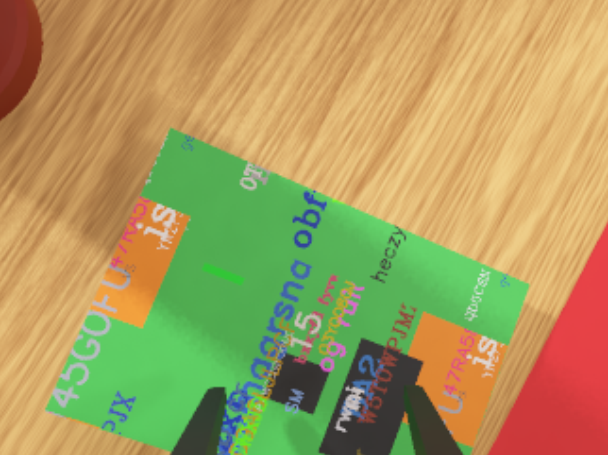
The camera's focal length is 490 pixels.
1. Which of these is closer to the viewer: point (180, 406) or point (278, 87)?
point (180, 406)
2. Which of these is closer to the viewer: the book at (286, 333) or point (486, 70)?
book at (286, 333)
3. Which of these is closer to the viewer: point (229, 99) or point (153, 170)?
point (153, 170)
